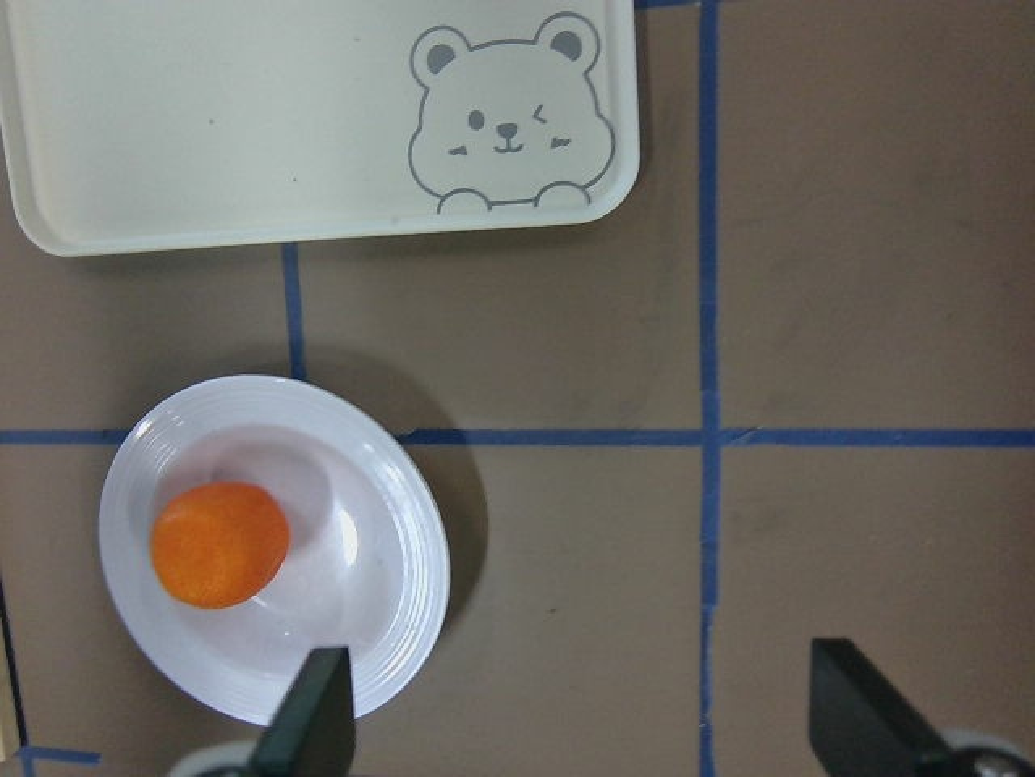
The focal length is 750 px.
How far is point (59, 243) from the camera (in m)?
0.468
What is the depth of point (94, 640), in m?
0.521
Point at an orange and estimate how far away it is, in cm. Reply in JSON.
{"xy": [220, 538], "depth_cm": 42.1}
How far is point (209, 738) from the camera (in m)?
0.521
